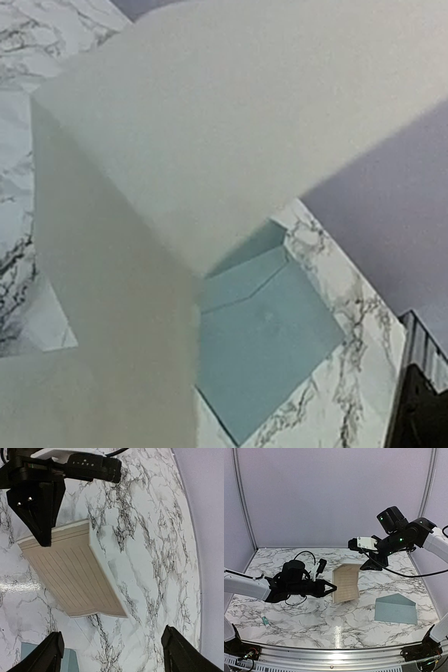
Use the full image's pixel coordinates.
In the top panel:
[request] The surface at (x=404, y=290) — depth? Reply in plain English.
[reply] Roughly 66.9 centimetres.
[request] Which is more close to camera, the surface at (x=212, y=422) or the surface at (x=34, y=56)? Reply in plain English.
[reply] Looks like the surface at (x=212, y=422).
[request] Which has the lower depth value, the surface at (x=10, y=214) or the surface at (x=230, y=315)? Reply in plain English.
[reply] The surface at (x=10, y=214) is nearer.
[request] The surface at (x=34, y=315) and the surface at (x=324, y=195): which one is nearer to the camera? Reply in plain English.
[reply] Going with the surface at (x=34, y=315).
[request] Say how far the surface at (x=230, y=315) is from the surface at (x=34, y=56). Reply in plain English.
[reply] My estimate is 28.6 centimetres.
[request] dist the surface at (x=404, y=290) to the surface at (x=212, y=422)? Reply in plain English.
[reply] Approximately 43.6 centimetres.
